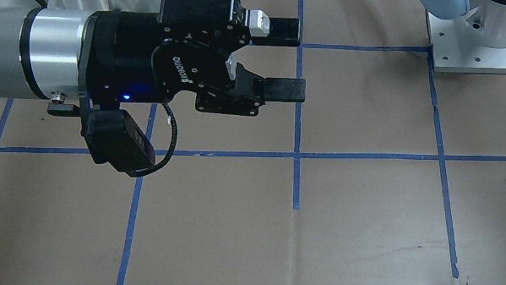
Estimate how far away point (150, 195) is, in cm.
91.9
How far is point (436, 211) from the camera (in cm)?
93.7
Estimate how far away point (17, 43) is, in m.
0.467
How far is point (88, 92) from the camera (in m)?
0.465
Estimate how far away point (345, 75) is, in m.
1.059
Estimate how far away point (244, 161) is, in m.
0.957
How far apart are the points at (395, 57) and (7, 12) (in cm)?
72.4
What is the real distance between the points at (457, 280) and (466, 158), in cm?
22.3
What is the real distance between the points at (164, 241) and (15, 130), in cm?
33.4
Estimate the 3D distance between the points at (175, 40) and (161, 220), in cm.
48.5
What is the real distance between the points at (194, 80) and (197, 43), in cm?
5.0
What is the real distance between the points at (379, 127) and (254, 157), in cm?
21.9
